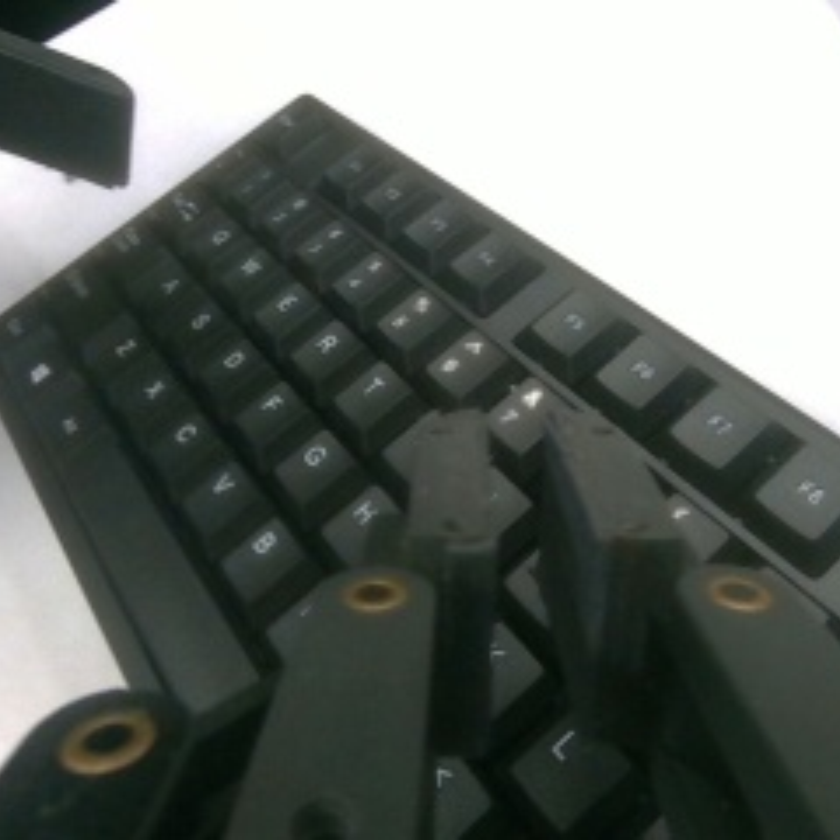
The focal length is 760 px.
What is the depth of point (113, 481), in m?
0.171
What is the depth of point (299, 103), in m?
0.236
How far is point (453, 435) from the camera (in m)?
0.098
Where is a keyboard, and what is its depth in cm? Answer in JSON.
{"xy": [316, 302], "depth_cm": 18.3}
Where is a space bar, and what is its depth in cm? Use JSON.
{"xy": [197, 656], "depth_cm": 14.3}
